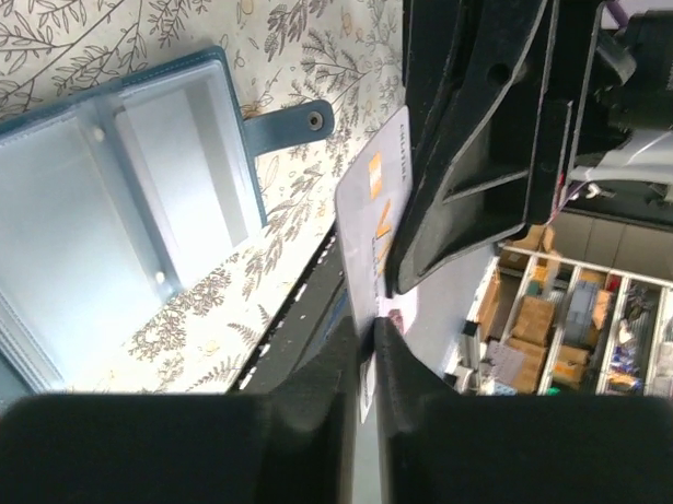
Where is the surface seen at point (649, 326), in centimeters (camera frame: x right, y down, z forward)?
(260.3, 61.8, 367.0)

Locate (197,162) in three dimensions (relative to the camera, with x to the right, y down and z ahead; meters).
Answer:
(-0.065, -0.042, 0.229)

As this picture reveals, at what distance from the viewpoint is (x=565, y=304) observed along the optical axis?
12.651ft

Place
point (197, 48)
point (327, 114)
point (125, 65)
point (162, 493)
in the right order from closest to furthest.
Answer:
point (162, 493), point (125, 65), point (197, 48), point (327, 114)

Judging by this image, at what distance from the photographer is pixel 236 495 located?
0.037 m

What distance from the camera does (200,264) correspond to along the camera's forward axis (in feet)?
0.798

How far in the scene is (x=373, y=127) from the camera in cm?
39.1

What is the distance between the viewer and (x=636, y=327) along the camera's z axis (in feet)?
12.256

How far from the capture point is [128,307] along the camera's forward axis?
0.214 m

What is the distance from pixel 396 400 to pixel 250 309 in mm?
236

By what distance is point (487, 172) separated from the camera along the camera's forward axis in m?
0.178

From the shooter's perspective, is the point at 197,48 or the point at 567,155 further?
the point at 197,48

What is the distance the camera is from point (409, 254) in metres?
0.147

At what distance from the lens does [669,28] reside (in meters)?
0.201

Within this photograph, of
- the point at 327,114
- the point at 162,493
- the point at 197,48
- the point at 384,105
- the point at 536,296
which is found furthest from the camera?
the point at 536,296

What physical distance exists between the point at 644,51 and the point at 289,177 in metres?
0.206

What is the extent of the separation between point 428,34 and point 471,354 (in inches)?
31.51

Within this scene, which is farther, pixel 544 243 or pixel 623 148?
pixel 544 243

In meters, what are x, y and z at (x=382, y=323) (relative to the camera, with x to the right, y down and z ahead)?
(0.013, 0.020, 0.134)

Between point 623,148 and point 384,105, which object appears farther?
point 384,105

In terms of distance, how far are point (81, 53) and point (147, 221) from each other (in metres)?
0.069

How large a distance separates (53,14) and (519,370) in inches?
154.94
